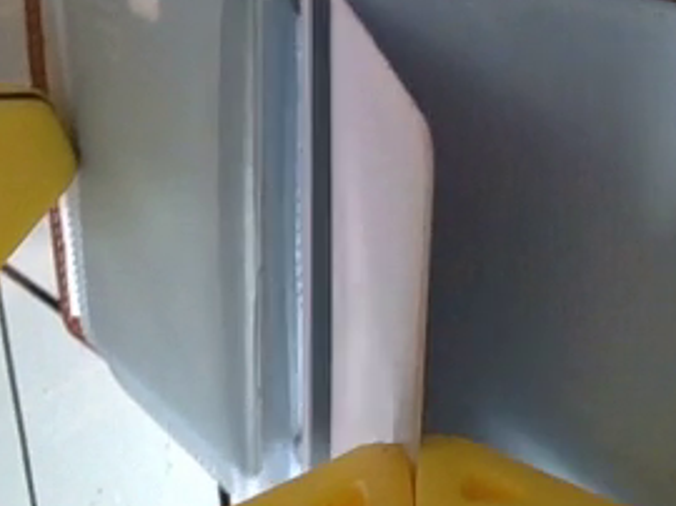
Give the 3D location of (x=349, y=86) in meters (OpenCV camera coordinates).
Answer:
(0.001, -0.019, 0.110)

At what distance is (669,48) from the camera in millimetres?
80

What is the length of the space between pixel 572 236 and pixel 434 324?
2.4 cm

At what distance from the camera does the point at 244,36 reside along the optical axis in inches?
4.88

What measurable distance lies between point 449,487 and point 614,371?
0.075 feet

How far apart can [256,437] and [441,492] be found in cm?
7.0

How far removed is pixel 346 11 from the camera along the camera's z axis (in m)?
0.109

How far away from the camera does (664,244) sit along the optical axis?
0.283ft

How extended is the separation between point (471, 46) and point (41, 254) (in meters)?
0.157

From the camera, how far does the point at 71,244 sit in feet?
0.634

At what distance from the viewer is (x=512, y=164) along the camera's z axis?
97 millimetres

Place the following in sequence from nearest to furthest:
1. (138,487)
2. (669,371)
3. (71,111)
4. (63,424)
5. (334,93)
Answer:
1. (669,371)
2. (334,93)
3. (71,111)
4. (138,487)
5. (63,424)

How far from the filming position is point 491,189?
10.0cm

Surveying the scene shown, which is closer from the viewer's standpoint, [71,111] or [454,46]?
[454,46]

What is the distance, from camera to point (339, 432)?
129 millimetres

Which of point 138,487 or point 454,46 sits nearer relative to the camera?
point 454,46

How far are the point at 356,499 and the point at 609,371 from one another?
0.029m

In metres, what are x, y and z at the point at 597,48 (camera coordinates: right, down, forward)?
(0.023, -0.018, 0.086)

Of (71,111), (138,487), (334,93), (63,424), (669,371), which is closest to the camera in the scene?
(669,371)

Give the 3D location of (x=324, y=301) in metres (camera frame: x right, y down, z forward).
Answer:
(-0.002, 0.006, 0.129)

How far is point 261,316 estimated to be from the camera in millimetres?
139

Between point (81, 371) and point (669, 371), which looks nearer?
point (669, 371)

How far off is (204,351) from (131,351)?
0.030m
